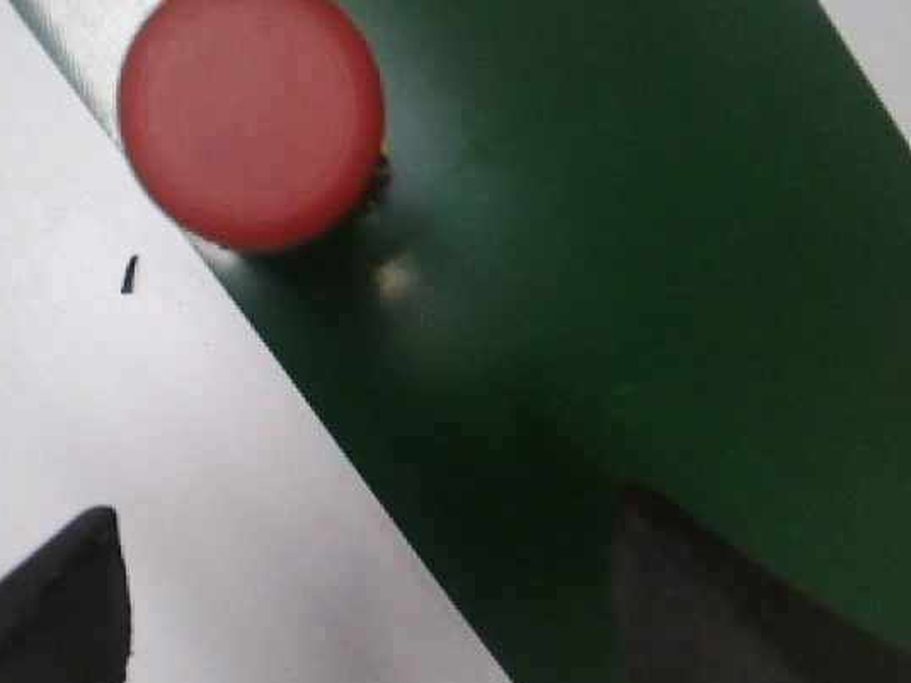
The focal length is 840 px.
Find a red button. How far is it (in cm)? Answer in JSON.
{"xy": [254, 108], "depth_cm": 8.5}
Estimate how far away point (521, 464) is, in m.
0.200
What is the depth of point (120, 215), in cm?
26.3
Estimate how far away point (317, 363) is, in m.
0.196
